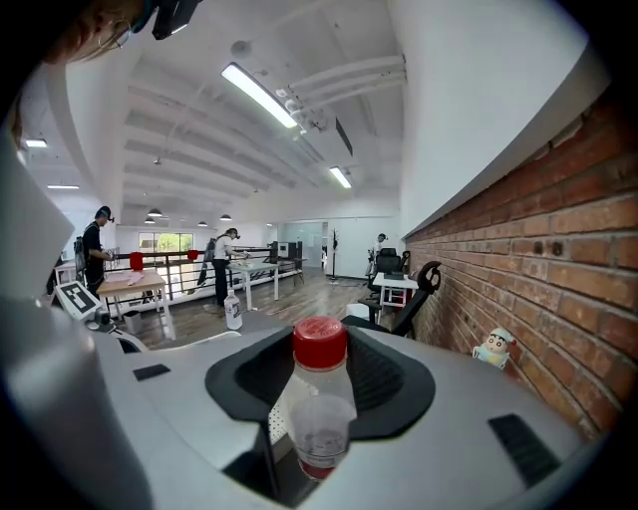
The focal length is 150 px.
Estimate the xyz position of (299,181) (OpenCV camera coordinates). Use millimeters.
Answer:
(-856, -2764, 5442)

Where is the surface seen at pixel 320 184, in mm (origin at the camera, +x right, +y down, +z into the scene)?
(-47, -2506, 5200)

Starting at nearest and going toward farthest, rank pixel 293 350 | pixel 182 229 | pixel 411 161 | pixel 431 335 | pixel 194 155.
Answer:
pixel 293 350 < pixel 431 335 < pixel 411 161 < pixel 194 155 < pixel 182 229

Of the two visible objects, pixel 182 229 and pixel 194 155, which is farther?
pixel 182 229

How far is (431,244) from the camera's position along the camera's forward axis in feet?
4.569

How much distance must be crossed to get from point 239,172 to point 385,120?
186.25 inches

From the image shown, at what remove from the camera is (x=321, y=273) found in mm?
5701

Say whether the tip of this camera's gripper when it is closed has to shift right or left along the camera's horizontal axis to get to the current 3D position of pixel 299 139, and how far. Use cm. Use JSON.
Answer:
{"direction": "left", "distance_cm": 33.9}

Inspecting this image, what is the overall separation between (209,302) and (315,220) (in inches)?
167.33

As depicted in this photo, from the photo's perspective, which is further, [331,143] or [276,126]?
[276,126]

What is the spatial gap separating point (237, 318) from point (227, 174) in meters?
5.387

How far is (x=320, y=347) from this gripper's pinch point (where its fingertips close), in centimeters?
2.1

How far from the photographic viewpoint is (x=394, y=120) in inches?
68.12

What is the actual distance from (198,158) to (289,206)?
11.994 feet

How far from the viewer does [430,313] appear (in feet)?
3.884

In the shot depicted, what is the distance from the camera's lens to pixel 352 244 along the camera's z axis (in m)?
5.019

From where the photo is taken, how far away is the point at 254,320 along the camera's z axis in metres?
0.768

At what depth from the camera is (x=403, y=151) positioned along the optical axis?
90.85 inches

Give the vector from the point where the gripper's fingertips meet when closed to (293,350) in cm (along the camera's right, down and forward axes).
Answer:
(-1.3, 1.6, -1.1)

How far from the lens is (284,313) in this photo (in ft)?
8.139

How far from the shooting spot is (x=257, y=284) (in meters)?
4.269

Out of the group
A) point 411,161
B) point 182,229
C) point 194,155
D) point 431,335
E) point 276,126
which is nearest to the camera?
point 431,335

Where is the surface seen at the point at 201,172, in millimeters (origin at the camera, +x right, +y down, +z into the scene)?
(-3934, -2650, 3815)

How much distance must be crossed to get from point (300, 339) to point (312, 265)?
5.768 m

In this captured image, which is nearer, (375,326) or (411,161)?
(375,326)

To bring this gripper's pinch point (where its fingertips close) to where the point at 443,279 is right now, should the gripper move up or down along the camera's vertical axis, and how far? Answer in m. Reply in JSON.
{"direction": "down", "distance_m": 0.150}

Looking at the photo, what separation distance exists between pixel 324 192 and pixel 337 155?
9.783ft
